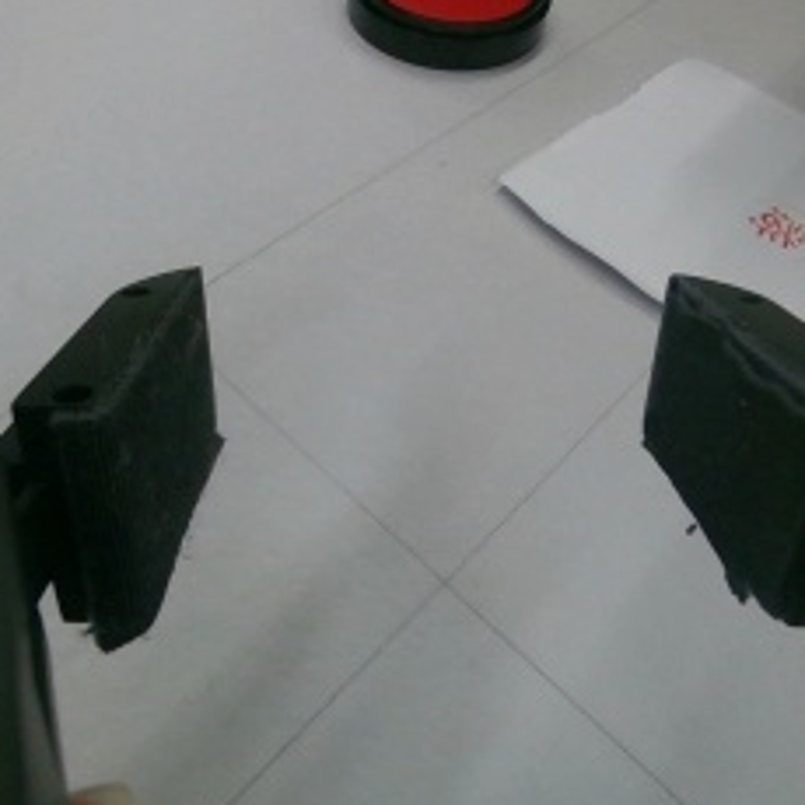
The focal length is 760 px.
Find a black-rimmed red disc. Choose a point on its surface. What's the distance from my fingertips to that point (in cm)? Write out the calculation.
Where the fingertips would meet: pixel (415, 366), depth ≈ 10.8 cm
Black-rimmed red disc: pixel (449, 22), depth ≈ 24.1 cm
Ahead = object depth - fingertip depth = 24.1 - 10.8 = 13.3 cm
Right of the fingertips ≈ 1.7 cm
Down from the fingertips ≈ -11.5 cm
Total distance = √(ahead² + right² + down²) = √(13.3² + 1.7² + (-11.5)²) = 17.7 cm
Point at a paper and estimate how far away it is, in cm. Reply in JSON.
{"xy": [705, 183], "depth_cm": 22.5}
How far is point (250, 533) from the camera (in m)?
0.15
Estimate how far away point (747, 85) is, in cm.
25.6
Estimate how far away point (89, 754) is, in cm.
13.0
